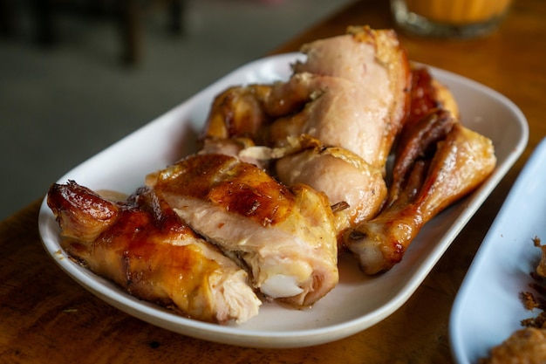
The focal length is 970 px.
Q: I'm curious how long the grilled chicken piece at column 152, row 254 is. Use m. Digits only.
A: 0.105
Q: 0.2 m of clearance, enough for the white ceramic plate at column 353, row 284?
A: yes
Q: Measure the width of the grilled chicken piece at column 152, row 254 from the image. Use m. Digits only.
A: 0.040
